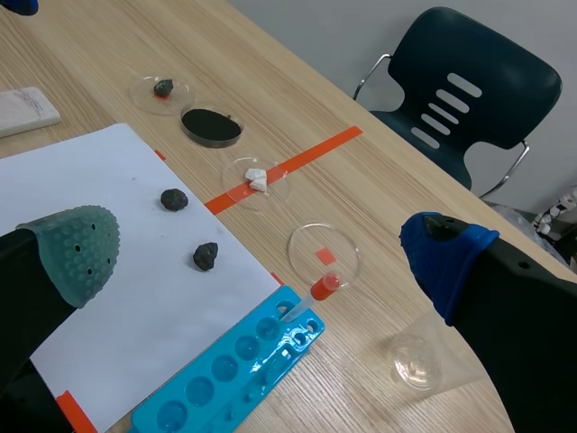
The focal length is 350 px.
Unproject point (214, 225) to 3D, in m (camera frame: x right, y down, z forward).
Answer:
(-0.092, 0.012, 0.408)

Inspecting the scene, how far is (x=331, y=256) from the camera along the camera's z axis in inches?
16.90

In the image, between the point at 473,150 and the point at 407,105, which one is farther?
the point at 473,150

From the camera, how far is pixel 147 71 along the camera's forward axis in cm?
53.8

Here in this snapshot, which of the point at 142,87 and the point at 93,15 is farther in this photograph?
the point at 93,15

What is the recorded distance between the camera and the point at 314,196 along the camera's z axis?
0.483m

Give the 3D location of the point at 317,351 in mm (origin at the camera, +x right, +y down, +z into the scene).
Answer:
(24, 137, 354)

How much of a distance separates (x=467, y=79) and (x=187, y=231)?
97.0cm

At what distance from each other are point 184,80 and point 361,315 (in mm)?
437

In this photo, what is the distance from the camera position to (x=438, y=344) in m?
0.304

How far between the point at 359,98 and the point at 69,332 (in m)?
1.210

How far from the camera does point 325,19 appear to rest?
3.760ft

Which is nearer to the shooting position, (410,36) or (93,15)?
(93,15)

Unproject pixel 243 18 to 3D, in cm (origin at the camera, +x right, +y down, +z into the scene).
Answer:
(-10.5, -40.8, 72.8)

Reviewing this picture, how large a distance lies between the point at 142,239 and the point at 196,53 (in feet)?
1.263

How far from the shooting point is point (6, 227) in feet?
1.102

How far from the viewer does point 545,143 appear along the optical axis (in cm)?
141.2

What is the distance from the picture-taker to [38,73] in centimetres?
47.0

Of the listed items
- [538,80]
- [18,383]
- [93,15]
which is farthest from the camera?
[538,80]

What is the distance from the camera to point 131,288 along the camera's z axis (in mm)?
337

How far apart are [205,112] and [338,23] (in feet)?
2.735

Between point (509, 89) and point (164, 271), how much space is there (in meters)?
1.025

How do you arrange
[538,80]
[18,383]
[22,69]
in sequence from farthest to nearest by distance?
[538,80] > [22,69] > [18,383]
